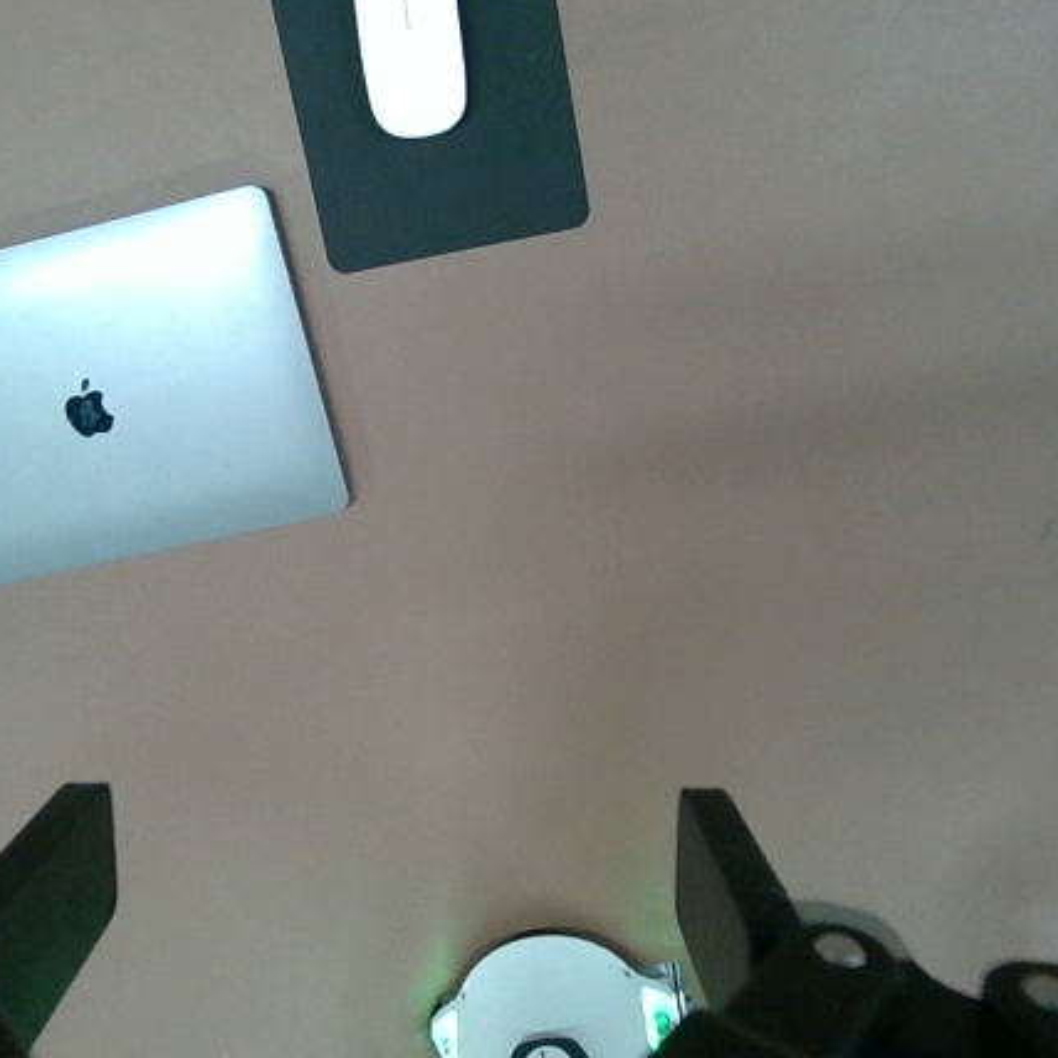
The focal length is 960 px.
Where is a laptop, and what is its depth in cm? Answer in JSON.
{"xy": [97, 391], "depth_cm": 61.7}
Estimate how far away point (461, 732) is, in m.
0.68
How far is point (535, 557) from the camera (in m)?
0.65
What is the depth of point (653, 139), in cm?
57.5
